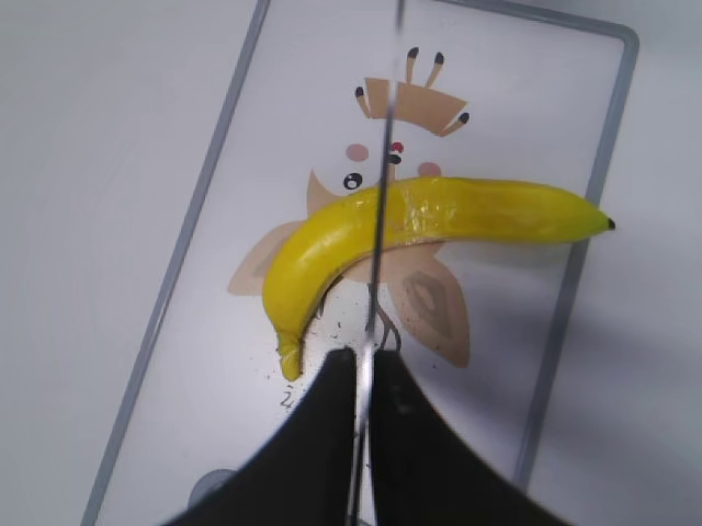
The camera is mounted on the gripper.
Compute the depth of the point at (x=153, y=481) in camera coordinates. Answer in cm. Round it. 30 cm from the camera.
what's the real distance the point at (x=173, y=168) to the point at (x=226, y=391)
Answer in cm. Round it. 13 cm
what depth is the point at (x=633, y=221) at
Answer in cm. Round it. That's 28 cm.
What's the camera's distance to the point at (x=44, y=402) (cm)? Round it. About 32 cm from the camera.
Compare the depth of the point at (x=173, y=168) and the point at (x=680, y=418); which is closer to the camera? The point at (x=680, y=418) is in front.
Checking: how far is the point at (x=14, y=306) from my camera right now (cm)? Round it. I'd estimate 32 cm.
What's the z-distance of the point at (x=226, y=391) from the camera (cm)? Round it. The point at (x=226, y=391) sits about 30 cm away.
